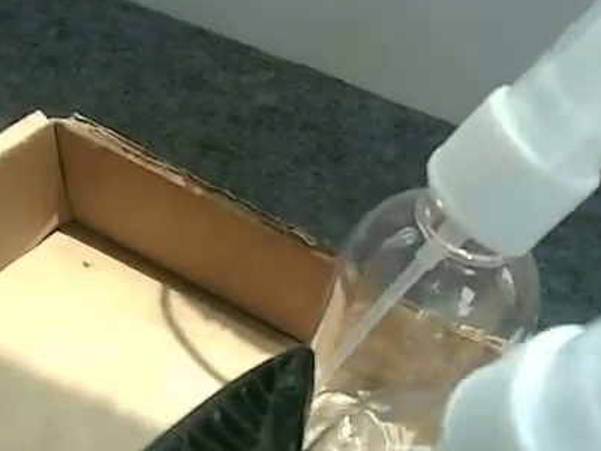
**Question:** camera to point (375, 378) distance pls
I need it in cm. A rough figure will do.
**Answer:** 14 centimeters

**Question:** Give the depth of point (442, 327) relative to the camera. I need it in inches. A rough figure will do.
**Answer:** 5 inches

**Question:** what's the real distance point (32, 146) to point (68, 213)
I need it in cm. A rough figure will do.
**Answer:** 3 centimeters

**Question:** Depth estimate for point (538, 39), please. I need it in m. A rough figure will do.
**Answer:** 0.26 meters

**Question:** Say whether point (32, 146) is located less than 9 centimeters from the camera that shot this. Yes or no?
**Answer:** no

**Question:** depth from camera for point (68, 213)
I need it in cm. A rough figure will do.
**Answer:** 22 centimeters

